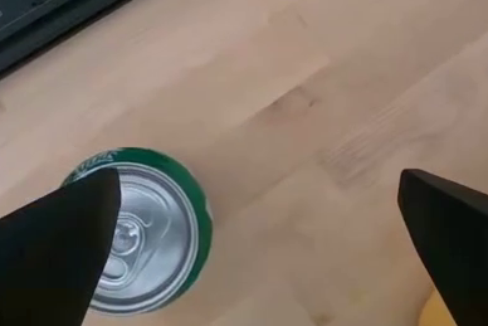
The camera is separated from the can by 6 inches.
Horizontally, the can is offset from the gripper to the left.
